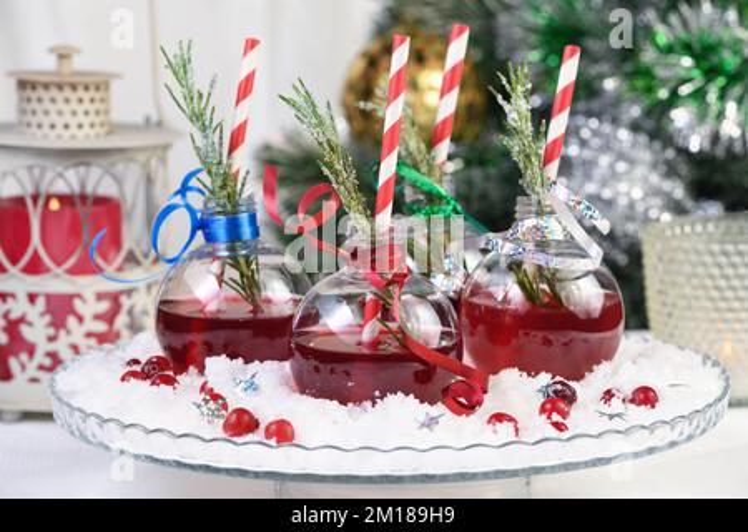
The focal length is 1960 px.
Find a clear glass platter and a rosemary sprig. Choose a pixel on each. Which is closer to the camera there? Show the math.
Clear glass platter: at (394, 459), depth ≈ 87.6 cm
Rosemary sprig: at (531, 175), depth ≈ 98.7 cm
Compare the depths: 87.6 < 98.7
Closer to the camera: clear glass platter
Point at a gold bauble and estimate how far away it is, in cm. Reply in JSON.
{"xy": [416, 88], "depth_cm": 139.1}
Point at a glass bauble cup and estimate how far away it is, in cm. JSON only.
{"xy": [541, 301], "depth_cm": 98.2}
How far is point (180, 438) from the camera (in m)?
0.897
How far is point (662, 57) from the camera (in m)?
1.290
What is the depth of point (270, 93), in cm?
172.5
